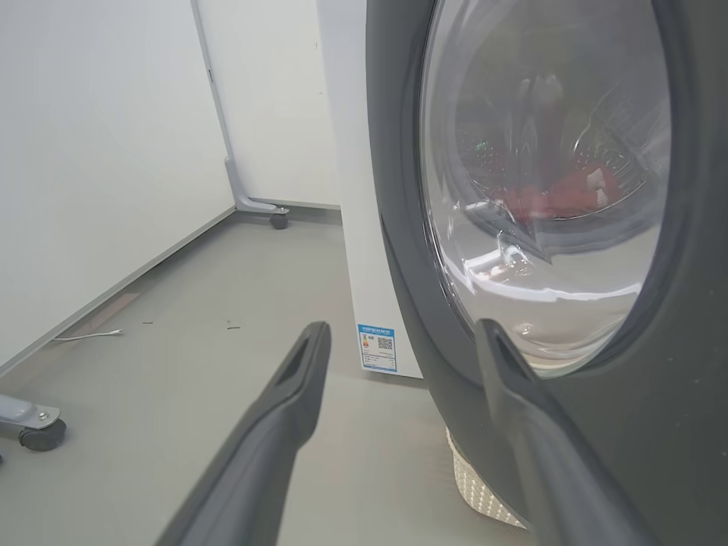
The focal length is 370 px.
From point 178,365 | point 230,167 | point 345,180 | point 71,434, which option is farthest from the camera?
point 230,167

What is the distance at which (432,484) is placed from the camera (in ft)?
1.70

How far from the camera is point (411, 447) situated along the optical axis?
0.57m

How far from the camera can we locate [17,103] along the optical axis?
0.71 meters

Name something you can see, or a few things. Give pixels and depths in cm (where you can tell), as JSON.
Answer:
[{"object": "glass", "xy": [556, 197]}, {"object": "blue label", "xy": [378, 348], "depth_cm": 64.2}]

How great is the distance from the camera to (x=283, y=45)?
1.06m

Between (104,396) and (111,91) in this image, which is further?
(111,91)

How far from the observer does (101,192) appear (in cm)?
89.2

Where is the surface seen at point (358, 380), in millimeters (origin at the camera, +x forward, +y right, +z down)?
(705, -10, 209)

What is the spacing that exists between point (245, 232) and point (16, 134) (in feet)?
2.19

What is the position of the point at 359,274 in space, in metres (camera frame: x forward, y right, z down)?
(0.571, -0.006, 0.005)

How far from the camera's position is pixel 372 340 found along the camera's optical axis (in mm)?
636

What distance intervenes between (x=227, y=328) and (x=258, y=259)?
1.070 feet

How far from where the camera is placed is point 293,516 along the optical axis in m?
0.48

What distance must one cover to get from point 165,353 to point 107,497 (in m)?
0.32

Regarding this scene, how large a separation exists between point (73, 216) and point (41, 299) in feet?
0.60

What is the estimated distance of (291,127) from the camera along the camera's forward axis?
1181 mm

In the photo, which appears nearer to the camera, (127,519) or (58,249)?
(127,519)
